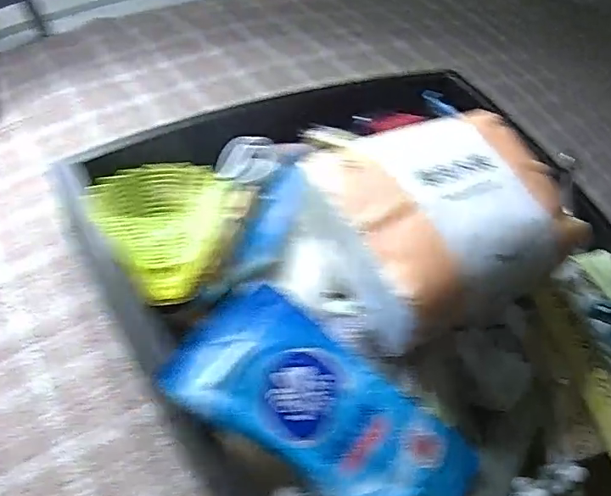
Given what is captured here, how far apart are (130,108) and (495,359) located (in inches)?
11.87

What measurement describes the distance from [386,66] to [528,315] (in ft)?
1.02

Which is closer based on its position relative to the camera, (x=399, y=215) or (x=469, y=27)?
(x=399, y=215)

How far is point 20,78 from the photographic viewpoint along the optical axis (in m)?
0.38

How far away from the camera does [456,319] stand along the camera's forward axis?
205 mm

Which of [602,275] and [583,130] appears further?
[583,130]

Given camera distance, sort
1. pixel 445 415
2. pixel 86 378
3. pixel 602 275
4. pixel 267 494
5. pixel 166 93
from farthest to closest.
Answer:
pixel 166 93, pixel 602 275, pixel 86 378, pixel 445 415, pixel 267 494

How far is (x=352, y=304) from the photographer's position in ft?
0.72

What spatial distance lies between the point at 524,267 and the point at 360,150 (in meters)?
0.08

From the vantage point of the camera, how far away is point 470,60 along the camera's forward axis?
1.719 ft

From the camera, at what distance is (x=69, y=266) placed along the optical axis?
0.28 metres

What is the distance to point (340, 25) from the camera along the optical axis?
509 millimetres

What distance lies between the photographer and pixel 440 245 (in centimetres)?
19.8

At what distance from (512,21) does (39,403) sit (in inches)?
28.21

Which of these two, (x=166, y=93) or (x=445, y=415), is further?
(x=166, y=93)

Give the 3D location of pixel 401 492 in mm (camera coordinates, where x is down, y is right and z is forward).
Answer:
(90, 38, 179)

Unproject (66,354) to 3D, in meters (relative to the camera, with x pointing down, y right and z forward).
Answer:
(0.050, -0.122, 0.243)

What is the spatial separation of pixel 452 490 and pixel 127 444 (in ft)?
0.49

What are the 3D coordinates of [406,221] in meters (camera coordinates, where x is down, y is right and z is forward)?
(-0.011, 0.039, 0.203)

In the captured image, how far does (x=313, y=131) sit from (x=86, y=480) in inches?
9.82

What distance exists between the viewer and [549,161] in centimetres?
35.0

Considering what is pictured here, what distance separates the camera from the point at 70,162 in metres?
0.27

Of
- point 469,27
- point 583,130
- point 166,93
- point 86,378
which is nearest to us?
point 86,378
